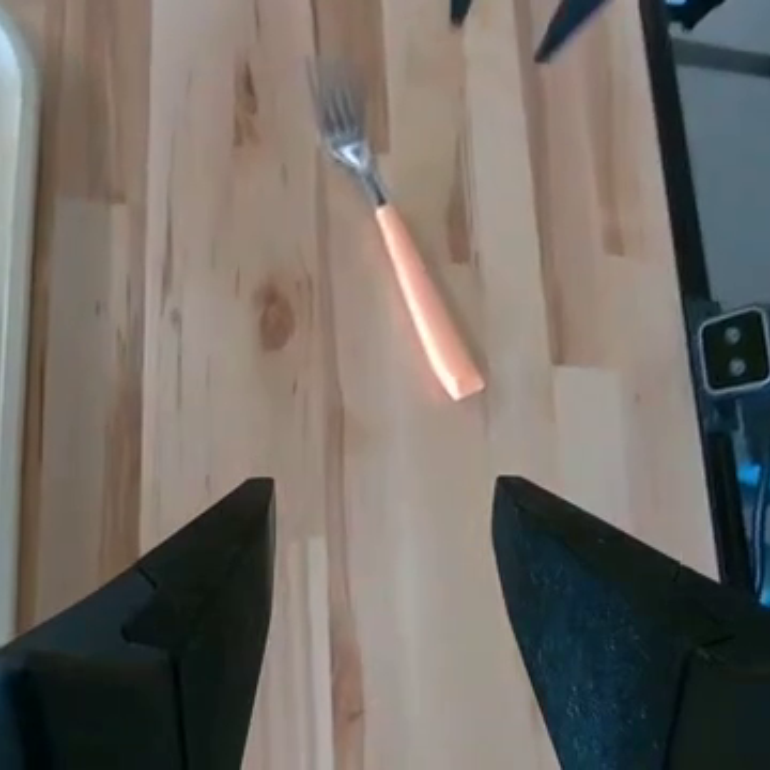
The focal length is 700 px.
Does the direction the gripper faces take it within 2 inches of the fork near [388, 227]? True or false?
True.
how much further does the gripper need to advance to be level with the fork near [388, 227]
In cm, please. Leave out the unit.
28.6
